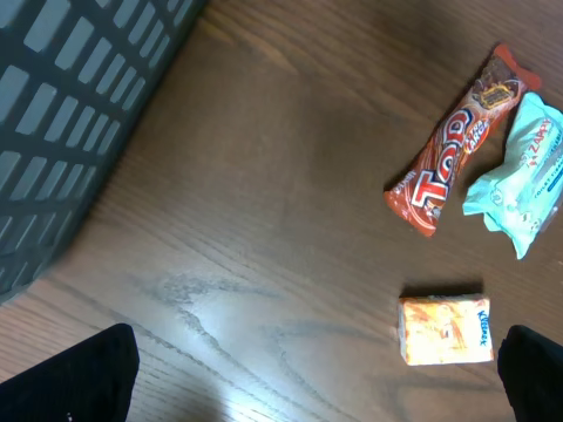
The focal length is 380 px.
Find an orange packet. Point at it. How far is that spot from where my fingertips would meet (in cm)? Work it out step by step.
Where the fingertips would meet: at (313, 346), depth ≈ 9.5 cm
Orange packet: at (416, 197), depth ≈ 31.4 cm
Forward = object depth - fingertip depth = 31.4 - 9.5 = 21.9 cm
Right of the fingertips ≈ 8.3 cm
Down from the fingertips ≈ -4.6 cm
Distance = sqrt(forward^2 + right^2 + down^2) = sqrt(21.9^2 + 8.3^2 + (-4.6)^2) = 23.9 cm
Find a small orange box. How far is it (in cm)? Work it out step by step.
Position in the image: (443, 322)
Edge pixels: (399, 332), (489, 328)
Size in the image = sqrt((489 - 399)^2 + (332 - 328)^2) = 90 px
True size ≈ 7.3 cm
Distance from the camera = focal length * true size / size in the image = 380 * 7.3 / 90 = 30.8 cm
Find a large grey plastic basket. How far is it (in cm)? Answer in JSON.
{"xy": [52, 63], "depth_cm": 17.6}
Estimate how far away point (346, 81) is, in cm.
33.5
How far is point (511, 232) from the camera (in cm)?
31.5
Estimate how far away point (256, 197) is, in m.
0.328
